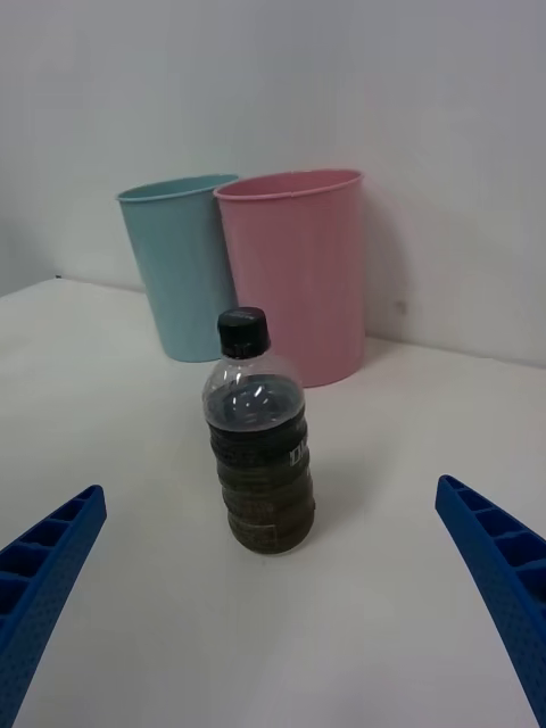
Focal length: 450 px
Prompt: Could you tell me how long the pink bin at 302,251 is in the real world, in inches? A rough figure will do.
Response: 9 in

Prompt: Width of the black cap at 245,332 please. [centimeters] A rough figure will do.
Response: 3 cm

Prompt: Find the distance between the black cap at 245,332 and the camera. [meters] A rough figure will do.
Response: 0.27 m

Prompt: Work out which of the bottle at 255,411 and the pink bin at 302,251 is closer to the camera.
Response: The bottle

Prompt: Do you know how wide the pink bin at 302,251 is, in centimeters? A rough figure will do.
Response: 14 cm

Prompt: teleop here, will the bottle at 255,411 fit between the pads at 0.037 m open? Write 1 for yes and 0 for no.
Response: 0

